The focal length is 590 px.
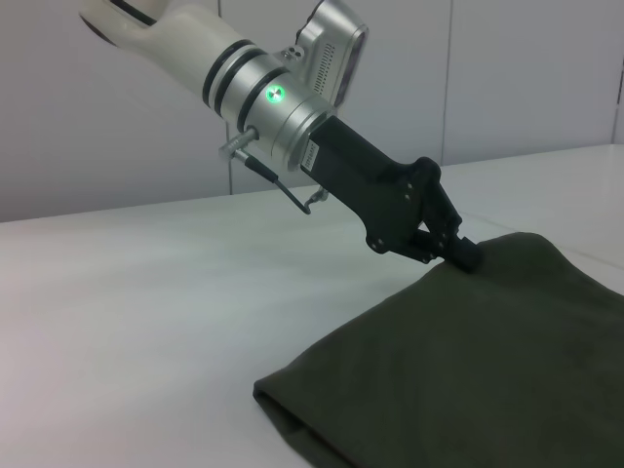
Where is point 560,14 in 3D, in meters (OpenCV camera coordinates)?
(0.434, -0.397, 1.070)

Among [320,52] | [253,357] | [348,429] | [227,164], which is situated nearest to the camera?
[348,429]

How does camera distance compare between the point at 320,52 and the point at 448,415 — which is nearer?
the point at 448,415

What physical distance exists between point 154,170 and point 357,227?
34.2 cm

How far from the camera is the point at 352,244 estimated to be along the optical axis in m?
0.630

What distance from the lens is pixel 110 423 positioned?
33.7cm

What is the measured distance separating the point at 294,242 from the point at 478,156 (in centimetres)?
57.8

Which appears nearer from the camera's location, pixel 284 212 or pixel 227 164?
pixel 284 212

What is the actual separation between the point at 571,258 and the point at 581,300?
4.01 inches

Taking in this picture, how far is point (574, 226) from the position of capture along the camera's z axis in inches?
26.70

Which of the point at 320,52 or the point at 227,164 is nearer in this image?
the point at 320,52

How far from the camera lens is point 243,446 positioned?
0.316 meters

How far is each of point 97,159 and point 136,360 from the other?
0.494 m

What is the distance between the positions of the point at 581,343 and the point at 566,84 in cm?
84.9

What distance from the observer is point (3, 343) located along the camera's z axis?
16.88 inches

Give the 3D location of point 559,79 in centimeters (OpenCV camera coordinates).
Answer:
(45.0, -29.1, 111.5)

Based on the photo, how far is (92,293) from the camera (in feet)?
1.676

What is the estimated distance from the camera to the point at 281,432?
32.7 cm

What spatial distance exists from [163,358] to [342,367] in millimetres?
124

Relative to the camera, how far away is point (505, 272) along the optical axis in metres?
0.521

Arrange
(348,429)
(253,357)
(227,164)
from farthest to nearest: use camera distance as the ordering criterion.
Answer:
(227,164) → (253,357) → (348,429)

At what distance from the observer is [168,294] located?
50.7cm

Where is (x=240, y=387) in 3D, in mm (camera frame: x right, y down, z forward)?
(-49, 95, 370)
